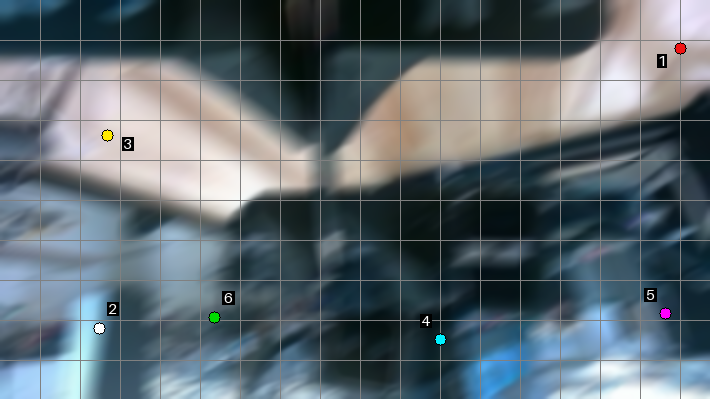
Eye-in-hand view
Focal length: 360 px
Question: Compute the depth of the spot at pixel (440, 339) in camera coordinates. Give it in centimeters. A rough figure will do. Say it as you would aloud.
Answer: Twenty-five centimetres.

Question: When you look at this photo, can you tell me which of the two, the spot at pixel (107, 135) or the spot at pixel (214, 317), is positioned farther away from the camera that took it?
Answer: The spot at pixel (214, 317).

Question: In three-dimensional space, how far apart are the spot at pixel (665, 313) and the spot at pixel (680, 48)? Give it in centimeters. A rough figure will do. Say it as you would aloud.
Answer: Four hundred eleven centimetres.

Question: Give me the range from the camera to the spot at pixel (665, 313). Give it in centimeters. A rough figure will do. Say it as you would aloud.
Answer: Three hundred thirty-one centimetres.

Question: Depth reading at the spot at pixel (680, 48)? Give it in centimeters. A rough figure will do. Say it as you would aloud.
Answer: Thirty-four centimetres.

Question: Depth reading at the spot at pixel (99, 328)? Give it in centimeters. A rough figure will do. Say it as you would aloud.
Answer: Four hundred sixty-six centimetres.

